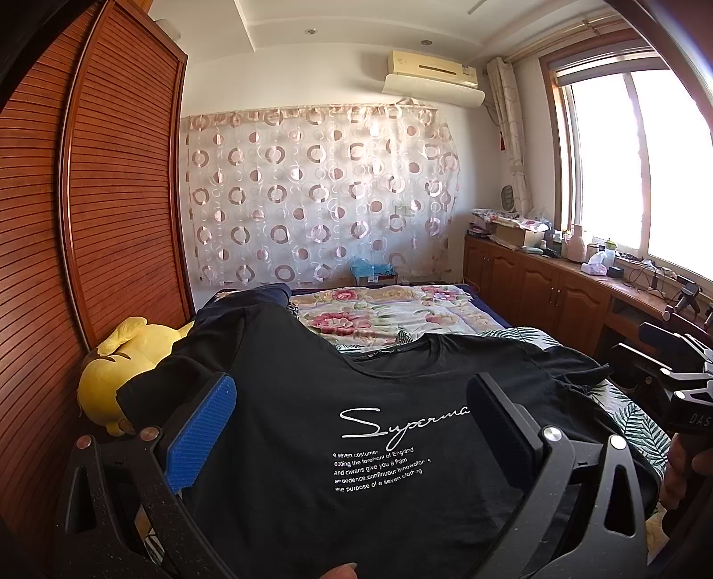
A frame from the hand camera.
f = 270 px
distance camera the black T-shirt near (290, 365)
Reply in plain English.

About 12.2 inches.

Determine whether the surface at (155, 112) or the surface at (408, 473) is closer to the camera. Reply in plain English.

the surface at (408, 473)

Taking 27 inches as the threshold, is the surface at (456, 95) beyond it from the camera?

yes

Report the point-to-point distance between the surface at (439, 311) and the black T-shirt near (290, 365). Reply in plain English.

About 42.4 inches apart.

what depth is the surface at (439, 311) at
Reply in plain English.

Roughly 49.8 inches.

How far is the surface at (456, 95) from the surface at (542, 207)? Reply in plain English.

Roughly 44.2 inches.

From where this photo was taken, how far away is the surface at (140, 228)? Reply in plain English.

Looks like 30.3 inches.

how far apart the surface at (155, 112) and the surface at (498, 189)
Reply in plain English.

Around 99.1 inches.

